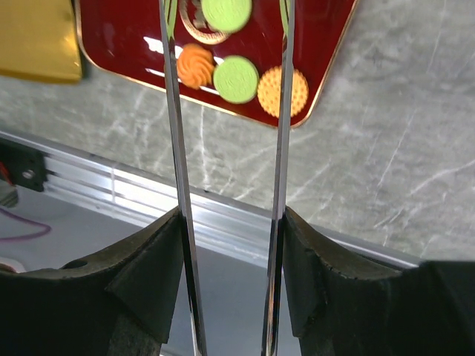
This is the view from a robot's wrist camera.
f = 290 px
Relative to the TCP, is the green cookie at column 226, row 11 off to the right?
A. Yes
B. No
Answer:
B. No
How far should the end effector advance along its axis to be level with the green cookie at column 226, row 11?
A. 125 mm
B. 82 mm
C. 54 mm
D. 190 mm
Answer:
D. 190 mm
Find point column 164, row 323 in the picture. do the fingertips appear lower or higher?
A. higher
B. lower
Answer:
A. higher
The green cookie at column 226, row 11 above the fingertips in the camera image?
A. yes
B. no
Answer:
A. yes
